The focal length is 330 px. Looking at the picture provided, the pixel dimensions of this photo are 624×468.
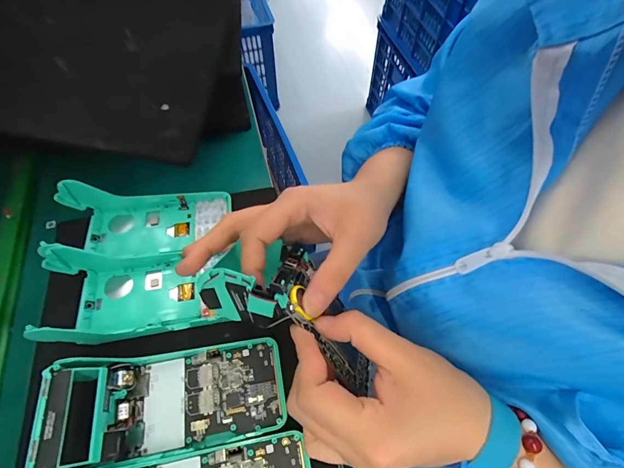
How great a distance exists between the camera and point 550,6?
186 millimetres

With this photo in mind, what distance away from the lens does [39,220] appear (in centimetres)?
38.7

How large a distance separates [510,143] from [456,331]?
13.3 centimetres

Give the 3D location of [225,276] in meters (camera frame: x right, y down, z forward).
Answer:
(-0.056, 0.028, 0.214)

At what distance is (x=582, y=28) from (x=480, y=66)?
64 millimetres

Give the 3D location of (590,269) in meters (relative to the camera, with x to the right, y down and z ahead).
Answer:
(0.142, 0.018, 0.170)

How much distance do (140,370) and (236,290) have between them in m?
0.148

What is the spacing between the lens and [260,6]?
4.807 feet

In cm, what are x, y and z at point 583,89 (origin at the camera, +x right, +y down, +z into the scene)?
(14.4, -7.7, 17.7)

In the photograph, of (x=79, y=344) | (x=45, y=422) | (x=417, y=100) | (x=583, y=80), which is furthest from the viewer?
(x=417, y=100)

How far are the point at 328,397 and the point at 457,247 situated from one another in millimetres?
133

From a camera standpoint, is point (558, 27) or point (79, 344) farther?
point (79, 344)

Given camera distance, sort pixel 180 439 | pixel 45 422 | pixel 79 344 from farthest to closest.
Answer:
pixel 79 344 → pixel 180 439 → pixel 45 422

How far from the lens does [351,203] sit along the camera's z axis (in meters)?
0.246

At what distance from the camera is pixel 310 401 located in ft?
0.581

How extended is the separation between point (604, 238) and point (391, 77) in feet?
4.326

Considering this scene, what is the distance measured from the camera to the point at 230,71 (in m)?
0.394

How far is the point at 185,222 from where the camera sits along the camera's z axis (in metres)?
0.374

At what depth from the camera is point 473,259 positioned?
0.218m

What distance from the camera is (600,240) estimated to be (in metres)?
0.182

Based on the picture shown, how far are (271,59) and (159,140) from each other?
1.275 meters

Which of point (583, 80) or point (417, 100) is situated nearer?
point (583, 80)

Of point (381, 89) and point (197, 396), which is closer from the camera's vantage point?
point (197, 396)
